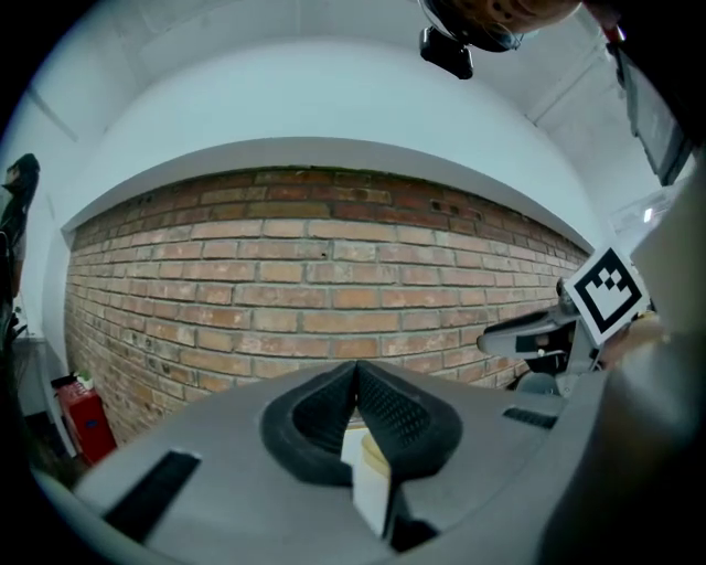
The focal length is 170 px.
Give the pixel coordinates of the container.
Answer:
(373,454)

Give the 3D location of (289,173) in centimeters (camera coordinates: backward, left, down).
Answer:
(-42.2, 18.6, -31.6)

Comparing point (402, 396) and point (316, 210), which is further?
point (316, 210)

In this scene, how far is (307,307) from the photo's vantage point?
37.5cm

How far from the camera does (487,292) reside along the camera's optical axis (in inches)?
17.51

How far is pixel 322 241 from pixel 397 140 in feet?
1.00

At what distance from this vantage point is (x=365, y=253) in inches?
16.23

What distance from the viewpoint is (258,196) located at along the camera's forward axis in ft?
1.32

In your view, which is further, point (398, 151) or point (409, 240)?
point (409, 240)

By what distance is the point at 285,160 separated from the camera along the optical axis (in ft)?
1.17

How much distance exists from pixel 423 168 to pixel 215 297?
0.64 m

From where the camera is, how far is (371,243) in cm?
42.2

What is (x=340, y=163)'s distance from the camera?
382 millimetres

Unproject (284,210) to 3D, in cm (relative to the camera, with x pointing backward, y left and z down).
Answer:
(-40.5, 18.3, -18.9)

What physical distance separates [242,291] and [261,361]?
0.17 meters

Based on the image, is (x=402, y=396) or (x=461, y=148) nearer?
(x=402, y=396)

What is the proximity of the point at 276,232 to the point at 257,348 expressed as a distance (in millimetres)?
288

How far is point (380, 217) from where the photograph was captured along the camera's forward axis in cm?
43.3
